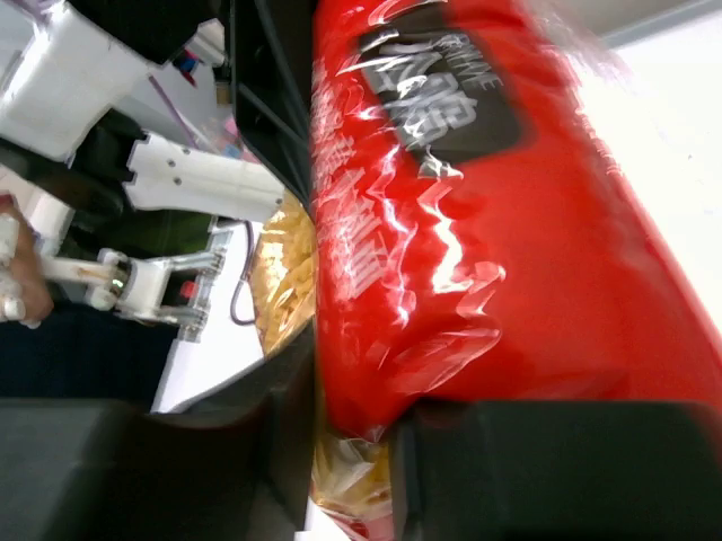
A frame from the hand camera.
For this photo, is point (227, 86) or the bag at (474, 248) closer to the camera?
the bag at (474, 248)

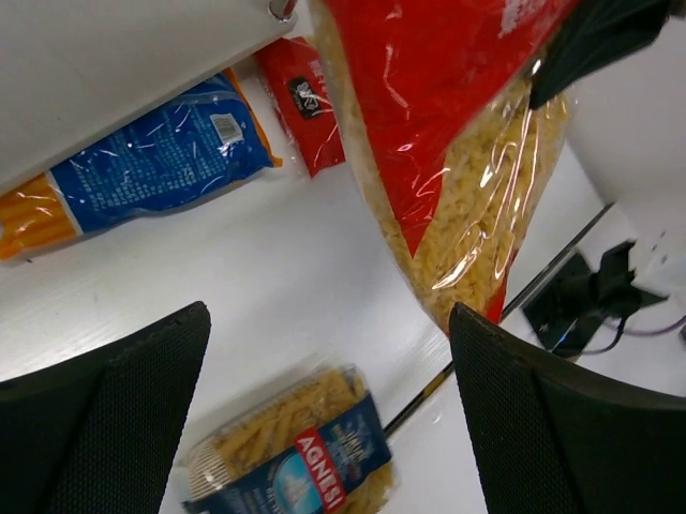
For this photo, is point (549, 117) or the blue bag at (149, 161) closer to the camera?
point (549, 117)

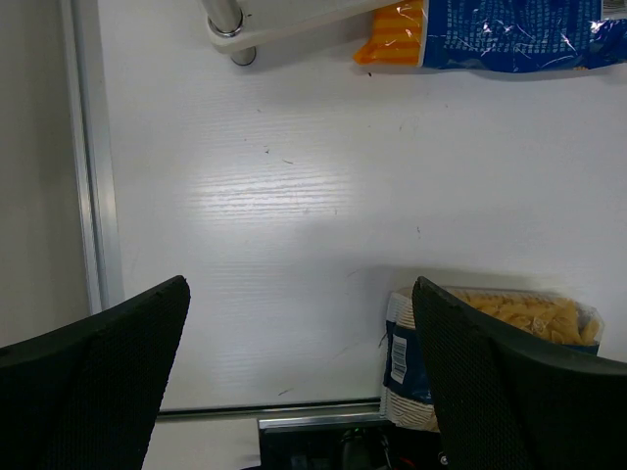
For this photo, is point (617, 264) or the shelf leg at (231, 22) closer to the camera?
the shelf leg at (231, 22)

